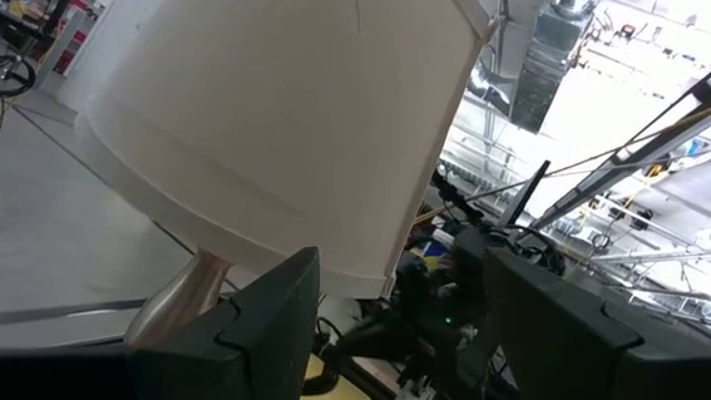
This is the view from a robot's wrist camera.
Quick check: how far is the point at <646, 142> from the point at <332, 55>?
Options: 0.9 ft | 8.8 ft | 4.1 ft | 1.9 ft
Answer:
8.8 ft
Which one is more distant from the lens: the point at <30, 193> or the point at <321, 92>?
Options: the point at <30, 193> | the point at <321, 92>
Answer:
the point at <30, 193>
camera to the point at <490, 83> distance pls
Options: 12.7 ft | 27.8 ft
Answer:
12.7 ft
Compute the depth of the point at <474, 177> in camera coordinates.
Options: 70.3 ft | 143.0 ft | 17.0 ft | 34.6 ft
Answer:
17.0 ft
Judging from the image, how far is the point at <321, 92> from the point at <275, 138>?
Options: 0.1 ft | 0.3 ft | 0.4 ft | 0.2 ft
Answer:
0.1 ft
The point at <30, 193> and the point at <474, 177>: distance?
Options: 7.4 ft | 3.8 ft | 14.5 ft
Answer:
14.5 ft
